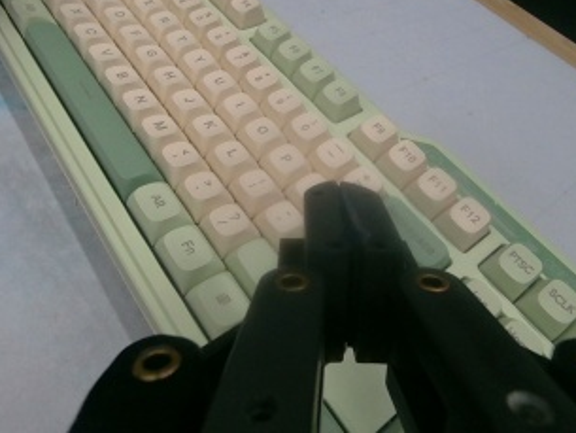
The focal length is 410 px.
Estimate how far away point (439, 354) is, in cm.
5.9
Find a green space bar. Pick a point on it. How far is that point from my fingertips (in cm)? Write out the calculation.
Where the fingertips would meet: at (337, 229), depth ≈ 11.2 cm
Green space bar: at (127, 163), depth ≈ 16.3 cm
Forward = object depth − fingertip depth = 16.3 − 11.2 = 5.1 cm
Right of the fingertips ≈ -8.0 cm
Down from the fingertips ≈ -2.3 cm
Total distance = √(forward² + right² + down²) = √(5.1² + (-8.0)² + (-2.3)²) = 9.8 cm
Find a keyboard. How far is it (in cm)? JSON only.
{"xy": [201, 116], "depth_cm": 18.8}
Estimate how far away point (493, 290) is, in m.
0.159
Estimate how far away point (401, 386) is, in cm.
7.3
